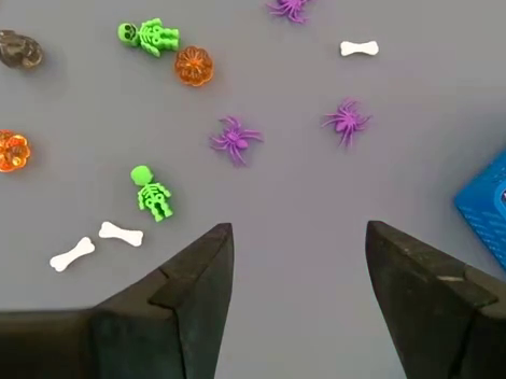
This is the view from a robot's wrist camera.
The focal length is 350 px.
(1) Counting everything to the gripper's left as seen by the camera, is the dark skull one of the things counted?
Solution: yes
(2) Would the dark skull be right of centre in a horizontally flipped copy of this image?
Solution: yes
